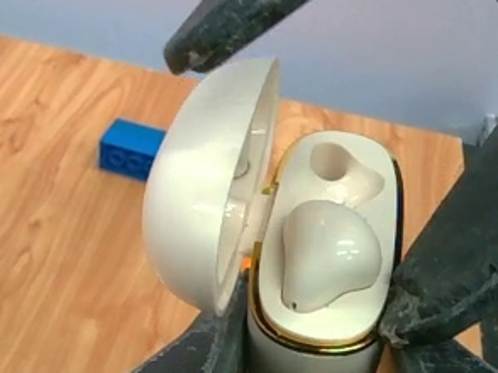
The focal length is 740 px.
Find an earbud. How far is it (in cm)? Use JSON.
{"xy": [331, 241], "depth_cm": 10.7}
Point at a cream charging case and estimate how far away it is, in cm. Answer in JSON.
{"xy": [221, 207], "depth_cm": 9.8}
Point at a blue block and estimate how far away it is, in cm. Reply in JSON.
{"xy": [131, 143], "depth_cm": 63.9}
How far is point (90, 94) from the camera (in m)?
0.733
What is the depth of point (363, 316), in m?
0.106
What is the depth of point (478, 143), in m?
0.867
